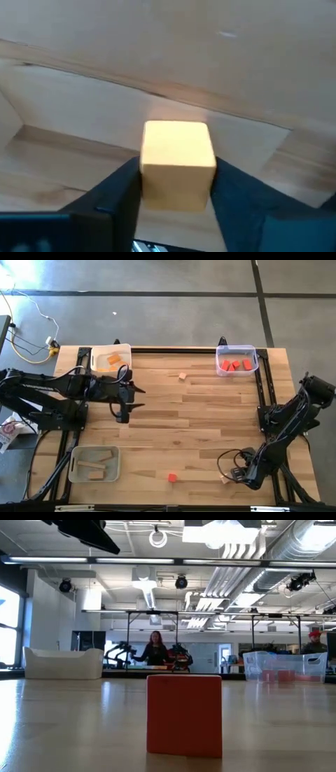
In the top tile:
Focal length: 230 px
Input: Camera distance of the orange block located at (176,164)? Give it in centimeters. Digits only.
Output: 8.9
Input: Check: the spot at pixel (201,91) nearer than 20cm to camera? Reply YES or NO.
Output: YES
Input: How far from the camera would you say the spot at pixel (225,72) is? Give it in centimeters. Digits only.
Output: 9.6
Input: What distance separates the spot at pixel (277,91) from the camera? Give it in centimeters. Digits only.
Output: 10.1
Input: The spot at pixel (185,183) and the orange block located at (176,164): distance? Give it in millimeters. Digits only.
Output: 10
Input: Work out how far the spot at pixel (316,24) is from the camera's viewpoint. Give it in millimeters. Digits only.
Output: 85
